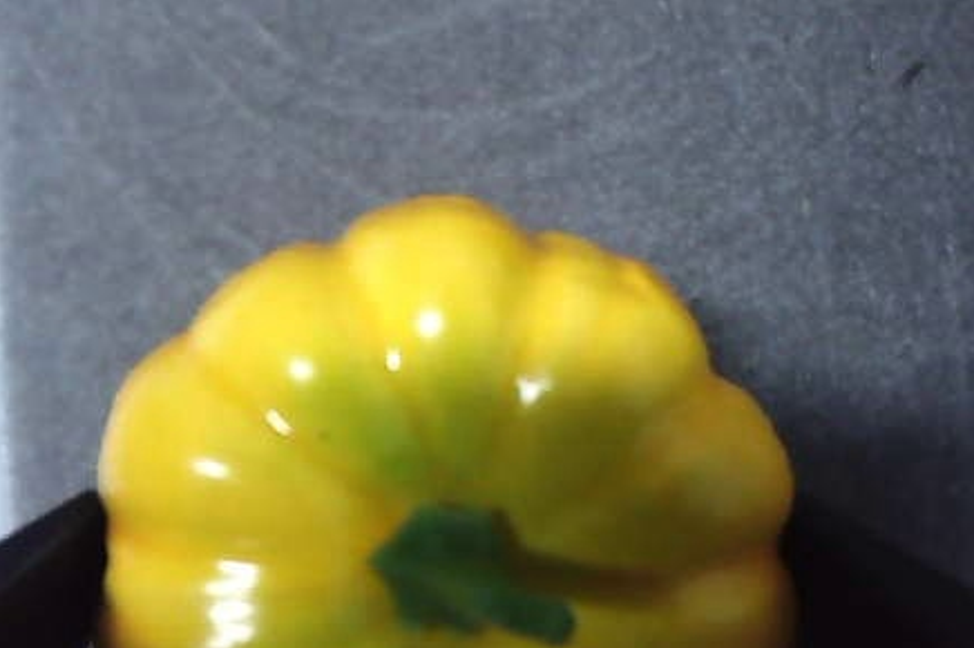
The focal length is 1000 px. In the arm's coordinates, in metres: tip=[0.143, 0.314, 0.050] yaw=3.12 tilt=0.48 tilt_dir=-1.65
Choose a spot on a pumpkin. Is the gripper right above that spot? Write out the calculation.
Pumpkin: at (443, 510)
Going straight down, the gripper lands at: (445, 522)
Gap right in the image ≈ -0.001 m
Gap up in the image ≈ 0.006 m
Image right, in the arm's axes = (cos(yaw), sin(yaw)) = (cos(3.12), sin(3.12)) = (-1.000, 0.022)
Image up, in the arm's axes = (-sin(yaw), cos(yaw)) = (-0.022, -1.000)
Move = gap right × image right + gap up × image up = -0.001 × (-1.000, 0.022) + 0.006 × (-0.022, -1.000) = (0.001, -0.006) m
Goal = tip + move = (0.143, 0.314) + (0.001, -0.006) = (0.144, 0.308) m
Length of the move = √(0.001² + (-0.006)²) = 0.006 m
Lined up (within 0.02 m)? 0.006 < 0.02, so yes
